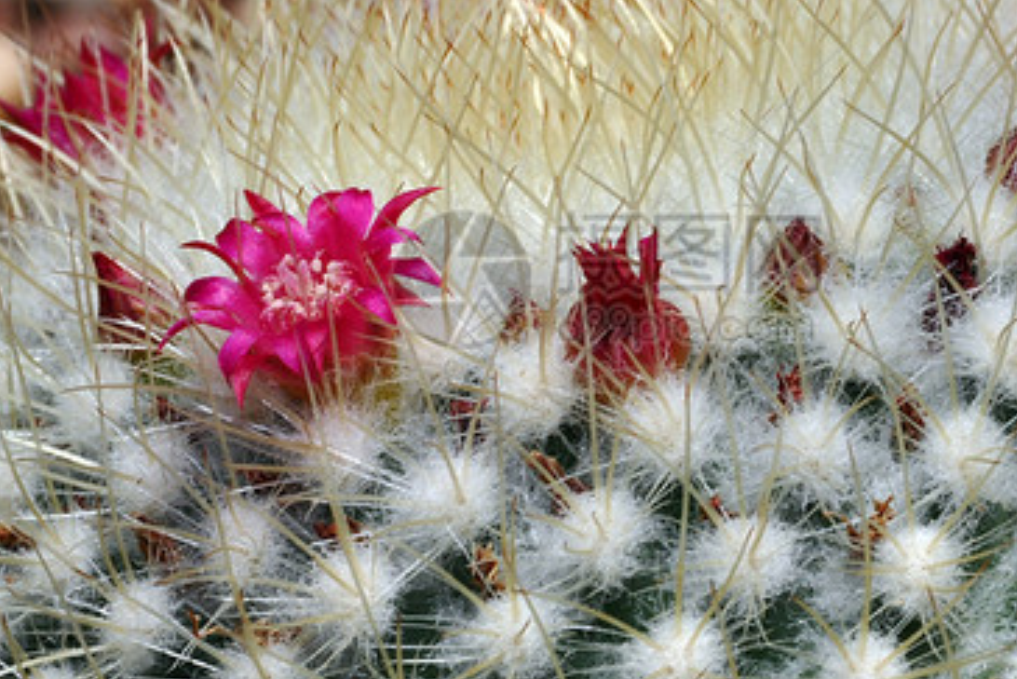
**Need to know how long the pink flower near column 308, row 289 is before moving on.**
roughly 15mm

